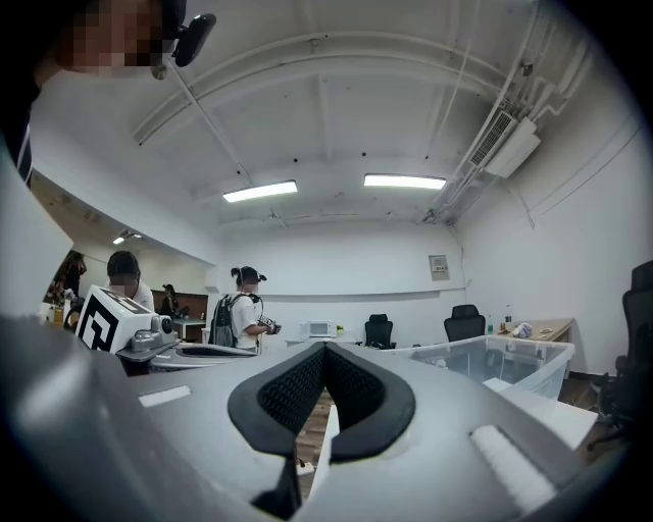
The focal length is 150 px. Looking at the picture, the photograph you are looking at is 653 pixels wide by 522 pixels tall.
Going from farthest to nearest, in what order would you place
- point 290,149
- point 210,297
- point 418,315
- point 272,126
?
point 210,297, point 418,315, point 290,149, point 272,126

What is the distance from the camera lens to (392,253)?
3.051 meters

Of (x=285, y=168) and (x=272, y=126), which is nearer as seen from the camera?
(x=272, y=126)

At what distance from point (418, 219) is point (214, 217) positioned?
15.235 feet

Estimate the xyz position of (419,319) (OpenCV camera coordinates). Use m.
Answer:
(1.864, 1.102, 2.702)

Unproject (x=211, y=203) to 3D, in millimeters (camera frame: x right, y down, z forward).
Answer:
(-2474, -1321, 2770)

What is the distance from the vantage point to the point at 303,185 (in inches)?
103.42

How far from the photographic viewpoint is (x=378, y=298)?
2.925 m

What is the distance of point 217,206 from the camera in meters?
2.902

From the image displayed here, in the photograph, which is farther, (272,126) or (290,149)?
(290,149)

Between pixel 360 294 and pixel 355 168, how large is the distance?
226.5 cm

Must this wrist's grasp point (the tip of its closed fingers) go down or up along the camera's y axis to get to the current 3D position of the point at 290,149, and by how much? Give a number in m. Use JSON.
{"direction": "up", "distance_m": 1.773}

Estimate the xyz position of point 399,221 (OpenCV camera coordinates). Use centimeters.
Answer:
(164.3, -95.4, 320.5)

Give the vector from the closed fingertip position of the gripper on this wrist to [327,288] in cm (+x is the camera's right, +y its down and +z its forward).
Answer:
(2.5, 42.1, 294.0)

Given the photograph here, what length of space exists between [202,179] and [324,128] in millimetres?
2403

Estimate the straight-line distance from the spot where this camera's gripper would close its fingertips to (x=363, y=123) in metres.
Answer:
2.470

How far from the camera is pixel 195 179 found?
2188 millimetres

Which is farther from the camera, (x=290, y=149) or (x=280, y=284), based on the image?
(x=280, y=284)

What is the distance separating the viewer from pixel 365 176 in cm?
180.3

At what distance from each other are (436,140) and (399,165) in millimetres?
714

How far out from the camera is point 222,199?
2740mm

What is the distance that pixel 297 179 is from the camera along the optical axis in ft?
8.254

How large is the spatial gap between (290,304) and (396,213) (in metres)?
2.819

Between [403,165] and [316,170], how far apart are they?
144.9 cm

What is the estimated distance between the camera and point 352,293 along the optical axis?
116.81 inches

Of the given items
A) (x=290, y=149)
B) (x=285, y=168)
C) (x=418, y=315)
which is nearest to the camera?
(x=290, y=149)

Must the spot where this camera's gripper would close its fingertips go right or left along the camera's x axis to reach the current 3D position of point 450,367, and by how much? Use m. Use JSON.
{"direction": "right", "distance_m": 0.528}
